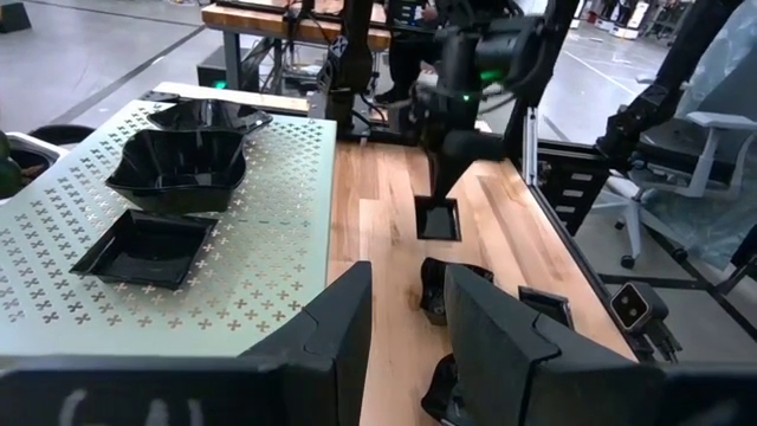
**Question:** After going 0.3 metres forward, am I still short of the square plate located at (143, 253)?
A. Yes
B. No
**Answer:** B.

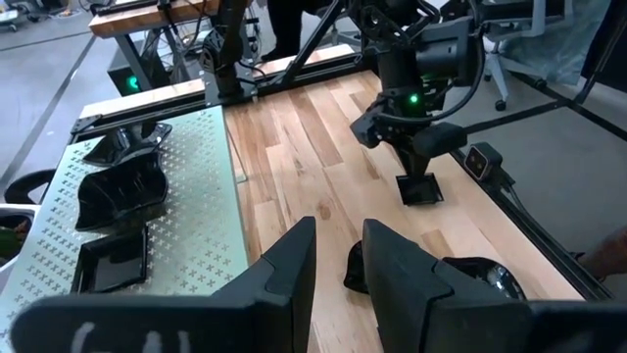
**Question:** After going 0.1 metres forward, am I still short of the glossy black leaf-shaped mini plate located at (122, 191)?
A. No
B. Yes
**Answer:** B.

